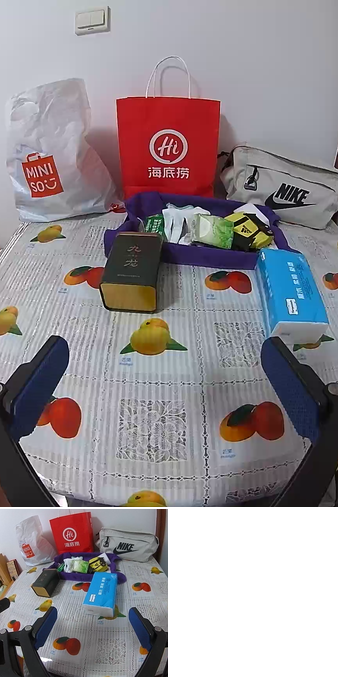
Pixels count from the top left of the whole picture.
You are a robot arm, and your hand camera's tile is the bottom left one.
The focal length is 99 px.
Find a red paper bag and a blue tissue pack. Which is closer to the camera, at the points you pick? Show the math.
Red paper bag: pixel (73, 534), depth ≈ 51.5 cm
Blue tissue pack: pixel (101, 591), depth ≈ 29.8 cm
Depths: 29.8 < 51.5
Closer to the camera: blue tissue pack
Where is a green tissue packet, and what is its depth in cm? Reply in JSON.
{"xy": [81, 566], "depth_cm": 44.3}
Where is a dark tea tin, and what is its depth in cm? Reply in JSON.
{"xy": [45, 583], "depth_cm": 35.3}
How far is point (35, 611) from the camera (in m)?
0.325
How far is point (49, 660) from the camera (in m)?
0.189
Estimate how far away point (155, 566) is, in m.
0.476
